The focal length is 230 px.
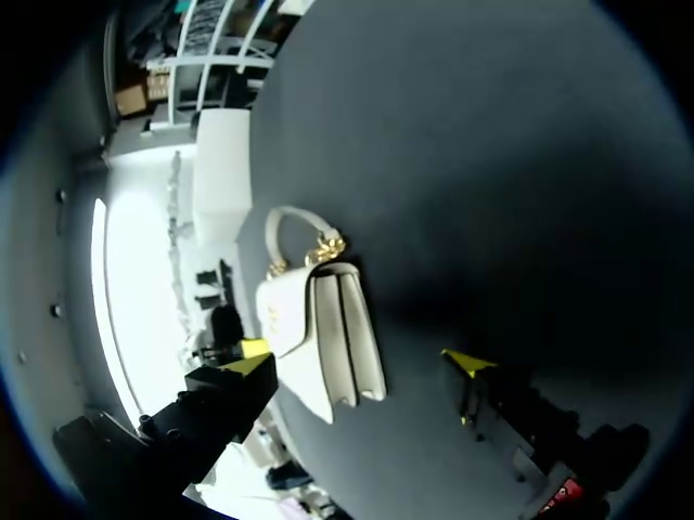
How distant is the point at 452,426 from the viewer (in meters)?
0.130

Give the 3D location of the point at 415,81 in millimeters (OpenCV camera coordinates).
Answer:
(40, -129, 116)

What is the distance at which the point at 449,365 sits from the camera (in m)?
0.101

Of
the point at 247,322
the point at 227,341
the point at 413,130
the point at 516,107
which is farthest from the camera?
the point at 247,322

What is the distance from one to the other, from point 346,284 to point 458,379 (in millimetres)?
112

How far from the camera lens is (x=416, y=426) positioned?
159mm

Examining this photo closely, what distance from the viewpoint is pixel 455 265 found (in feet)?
0.404

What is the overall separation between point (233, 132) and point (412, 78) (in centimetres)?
53.1

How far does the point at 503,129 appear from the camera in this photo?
8.4cm

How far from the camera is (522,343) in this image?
0.307 ft

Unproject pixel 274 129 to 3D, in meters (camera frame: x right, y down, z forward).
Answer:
(-0.144, -0.242, 0.327)

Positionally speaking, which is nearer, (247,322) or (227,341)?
(227,341)

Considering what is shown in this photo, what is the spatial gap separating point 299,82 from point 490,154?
0.989 feet

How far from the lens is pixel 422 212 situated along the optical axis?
0.136 m

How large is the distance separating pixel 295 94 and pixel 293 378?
37.3 centimetres

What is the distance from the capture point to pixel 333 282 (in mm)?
171

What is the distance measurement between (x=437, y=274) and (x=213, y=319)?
390 millimetres

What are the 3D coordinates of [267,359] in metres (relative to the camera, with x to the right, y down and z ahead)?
(-0.043, 0.043, 0.098)

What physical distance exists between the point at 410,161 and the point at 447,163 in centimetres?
2.8

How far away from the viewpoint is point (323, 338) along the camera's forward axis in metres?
0.168

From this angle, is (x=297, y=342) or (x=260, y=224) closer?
(x=297, y=342)

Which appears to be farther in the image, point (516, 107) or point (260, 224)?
point (260, 224)

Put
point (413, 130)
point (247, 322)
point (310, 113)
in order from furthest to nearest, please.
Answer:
point (247, 322), point (310, 113), point (413, 130)
